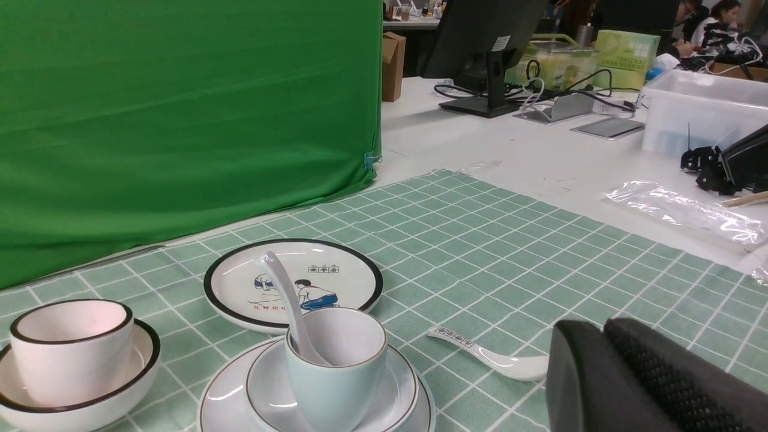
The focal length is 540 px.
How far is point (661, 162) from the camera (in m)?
1.255
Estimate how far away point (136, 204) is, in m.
0.653
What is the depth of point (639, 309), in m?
0.641
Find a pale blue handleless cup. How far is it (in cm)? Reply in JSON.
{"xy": [334, 390], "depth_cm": 37.2}
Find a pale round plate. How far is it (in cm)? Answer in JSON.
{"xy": [334, 275], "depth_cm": 63.7}
